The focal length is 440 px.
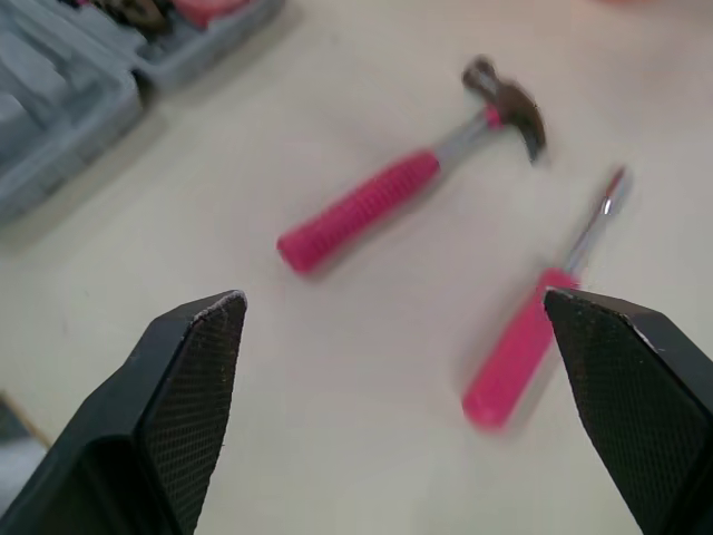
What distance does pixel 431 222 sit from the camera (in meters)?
0.232

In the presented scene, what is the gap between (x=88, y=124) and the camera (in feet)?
0.769

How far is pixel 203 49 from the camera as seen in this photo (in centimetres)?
26.4

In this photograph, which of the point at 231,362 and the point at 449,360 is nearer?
the point at 231,362

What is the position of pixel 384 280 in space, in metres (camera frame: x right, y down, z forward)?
(0.014, 0.006, 0.218)

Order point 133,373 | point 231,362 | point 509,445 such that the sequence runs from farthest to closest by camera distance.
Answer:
point 509,445 → point 231,362 → point 133,373

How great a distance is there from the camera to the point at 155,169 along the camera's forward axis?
238 mm

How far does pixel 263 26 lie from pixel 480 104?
0.497 feet

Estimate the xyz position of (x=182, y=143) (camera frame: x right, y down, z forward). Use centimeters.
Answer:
(-9.9, -7.0, 24.6)

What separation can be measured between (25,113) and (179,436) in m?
0.260

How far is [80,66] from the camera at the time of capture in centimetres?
26.3

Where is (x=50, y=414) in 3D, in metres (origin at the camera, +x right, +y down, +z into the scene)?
(-0.135, 0.065, 0.191)

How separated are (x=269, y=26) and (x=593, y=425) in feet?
0.977

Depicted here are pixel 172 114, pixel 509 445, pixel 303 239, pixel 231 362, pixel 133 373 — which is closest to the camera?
pixel 133 373

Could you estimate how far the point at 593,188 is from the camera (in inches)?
9.62

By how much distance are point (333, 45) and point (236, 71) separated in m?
0.065

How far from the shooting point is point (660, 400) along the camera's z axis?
64mm

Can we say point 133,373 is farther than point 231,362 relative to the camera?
No

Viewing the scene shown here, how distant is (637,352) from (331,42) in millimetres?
274

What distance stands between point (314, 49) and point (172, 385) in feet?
0.879

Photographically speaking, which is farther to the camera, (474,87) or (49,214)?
(474,87)

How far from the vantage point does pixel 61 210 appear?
227 mm

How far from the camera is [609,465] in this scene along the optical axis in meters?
0.078
